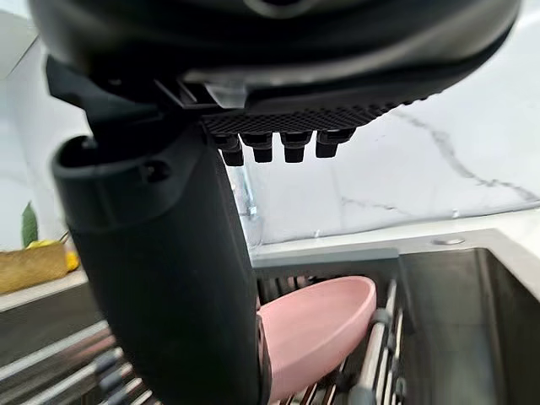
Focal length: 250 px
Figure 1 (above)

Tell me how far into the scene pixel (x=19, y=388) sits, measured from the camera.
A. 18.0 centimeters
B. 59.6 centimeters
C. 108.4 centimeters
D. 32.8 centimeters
A
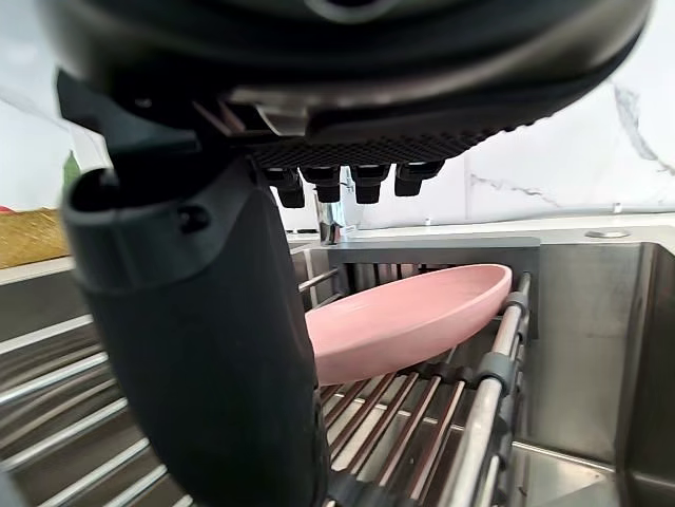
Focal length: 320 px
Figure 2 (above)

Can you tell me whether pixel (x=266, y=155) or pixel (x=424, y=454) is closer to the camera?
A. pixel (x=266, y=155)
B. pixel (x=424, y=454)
A
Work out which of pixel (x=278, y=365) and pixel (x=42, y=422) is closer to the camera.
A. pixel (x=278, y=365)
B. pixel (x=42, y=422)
A
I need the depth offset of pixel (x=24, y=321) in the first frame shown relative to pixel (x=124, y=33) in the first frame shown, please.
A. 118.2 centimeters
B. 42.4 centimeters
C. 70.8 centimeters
B
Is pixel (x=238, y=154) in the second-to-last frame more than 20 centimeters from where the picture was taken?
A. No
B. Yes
A
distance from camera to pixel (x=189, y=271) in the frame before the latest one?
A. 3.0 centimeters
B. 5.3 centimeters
B
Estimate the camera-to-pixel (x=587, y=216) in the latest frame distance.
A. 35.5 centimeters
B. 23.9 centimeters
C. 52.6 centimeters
A
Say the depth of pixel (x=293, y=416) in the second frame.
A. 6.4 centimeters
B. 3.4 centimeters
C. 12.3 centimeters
A
